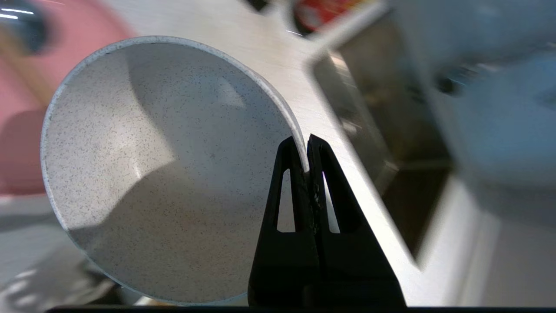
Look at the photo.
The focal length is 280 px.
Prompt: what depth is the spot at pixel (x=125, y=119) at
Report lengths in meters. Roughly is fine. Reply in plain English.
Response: I'd estimate 0.16 m.

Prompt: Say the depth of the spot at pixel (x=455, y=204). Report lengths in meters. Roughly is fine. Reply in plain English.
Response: I'd estimate 0.73 m.

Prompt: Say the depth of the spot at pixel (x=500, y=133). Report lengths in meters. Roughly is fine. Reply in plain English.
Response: About 0.79 m from the camera.

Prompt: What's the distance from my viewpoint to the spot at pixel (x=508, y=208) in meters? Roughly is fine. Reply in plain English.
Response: About 0.78 m from the camera.

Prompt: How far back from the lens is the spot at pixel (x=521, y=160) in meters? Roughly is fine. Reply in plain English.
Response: Depth: 0.80 m.

